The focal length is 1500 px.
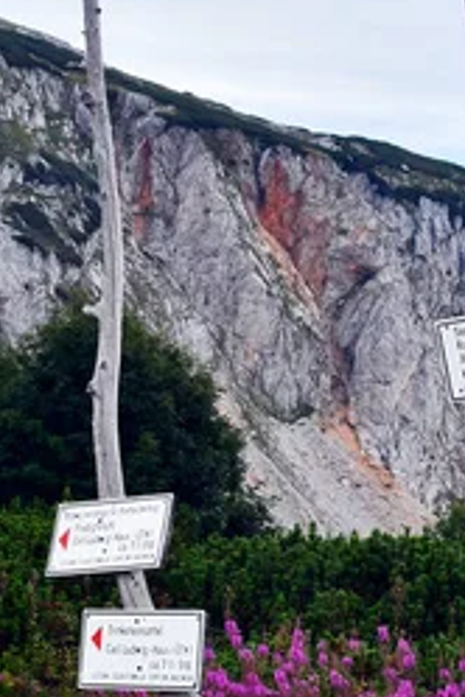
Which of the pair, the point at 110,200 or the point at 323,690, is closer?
the point at 110,200

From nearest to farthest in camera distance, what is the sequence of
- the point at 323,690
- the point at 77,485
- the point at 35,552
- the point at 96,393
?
the point at 96,393 → the point at 323,690 → the point at 35,552 → the point at 77,485

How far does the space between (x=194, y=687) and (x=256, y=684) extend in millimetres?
5459

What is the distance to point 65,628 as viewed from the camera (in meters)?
12.3

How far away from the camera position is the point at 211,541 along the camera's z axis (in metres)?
16.1

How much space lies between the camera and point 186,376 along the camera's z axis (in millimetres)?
29792

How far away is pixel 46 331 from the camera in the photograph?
27971 millimetres

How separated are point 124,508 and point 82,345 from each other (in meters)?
22.1

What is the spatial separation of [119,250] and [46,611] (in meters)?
7.62

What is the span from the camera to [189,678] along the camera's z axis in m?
4.51

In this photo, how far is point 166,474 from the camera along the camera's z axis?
91.4 ft

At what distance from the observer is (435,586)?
13632 mm

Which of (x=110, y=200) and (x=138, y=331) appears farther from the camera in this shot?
(x=138, y=331)

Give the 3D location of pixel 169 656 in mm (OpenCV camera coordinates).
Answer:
(-195, 941, 4545)

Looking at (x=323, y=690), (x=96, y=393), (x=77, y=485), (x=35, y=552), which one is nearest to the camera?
(x=96, y=393)

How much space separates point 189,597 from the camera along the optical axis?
47.0 ft

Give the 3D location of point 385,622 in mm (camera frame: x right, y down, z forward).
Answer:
(1352, 2432, 13139)

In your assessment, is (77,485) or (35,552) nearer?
(35,552)

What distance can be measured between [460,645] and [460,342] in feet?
24.5

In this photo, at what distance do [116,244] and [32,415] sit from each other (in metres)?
21.9

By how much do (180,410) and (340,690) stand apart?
19.2 metres

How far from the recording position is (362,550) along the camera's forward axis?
14.6m

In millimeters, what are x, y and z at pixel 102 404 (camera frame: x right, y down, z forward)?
(-454, 198, 5287)
